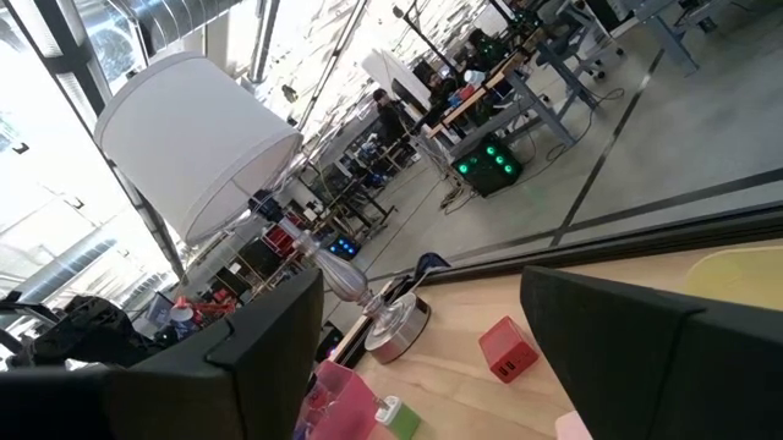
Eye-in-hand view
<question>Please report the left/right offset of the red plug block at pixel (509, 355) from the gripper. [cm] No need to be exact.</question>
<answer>My estimate is 11 centimetres right.</answer>
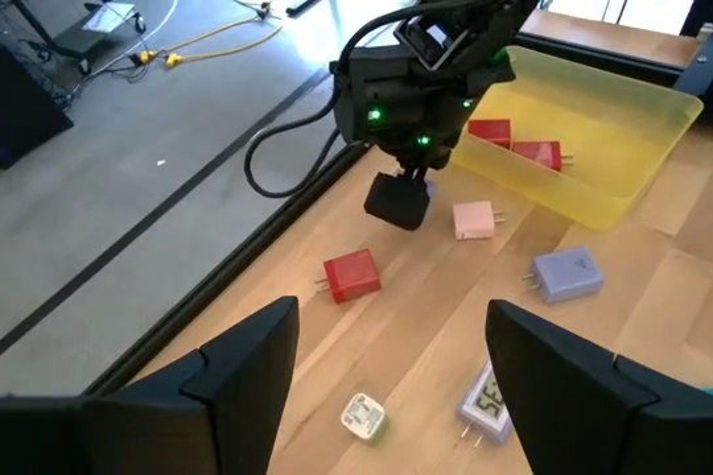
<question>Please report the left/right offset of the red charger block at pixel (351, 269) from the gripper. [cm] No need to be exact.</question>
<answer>My estimate is 1 centimetre left.</answer>
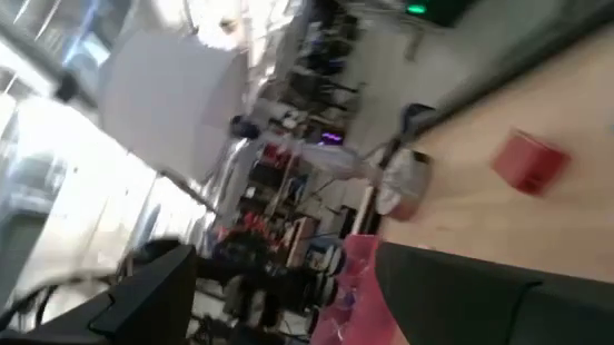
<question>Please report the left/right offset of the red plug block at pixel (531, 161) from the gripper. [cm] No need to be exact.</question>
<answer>My estimate is 24 centimetres right.</answer>
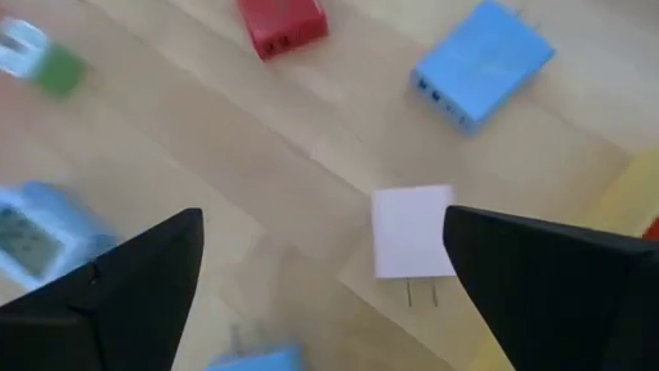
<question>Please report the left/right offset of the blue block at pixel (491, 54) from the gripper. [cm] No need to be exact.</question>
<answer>My estimate is 9 centimetres right.</answer>
